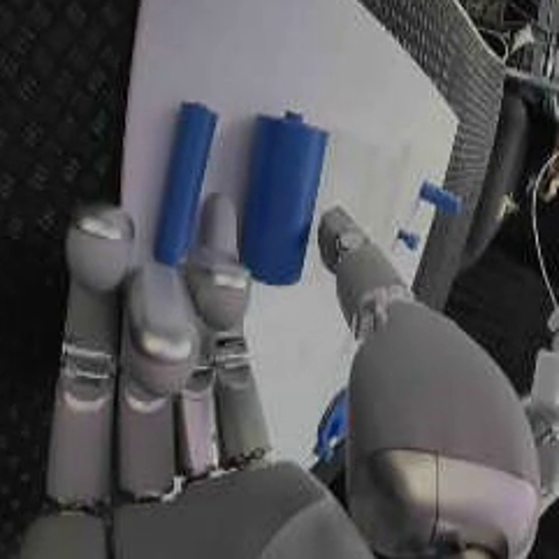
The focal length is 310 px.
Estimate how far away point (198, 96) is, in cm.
11.4
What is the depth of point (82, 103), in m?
0.089
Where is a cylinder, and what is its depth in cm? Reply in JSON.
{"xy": [286, 163], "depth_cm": 13.2}
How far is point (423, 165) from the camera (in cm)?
29.1
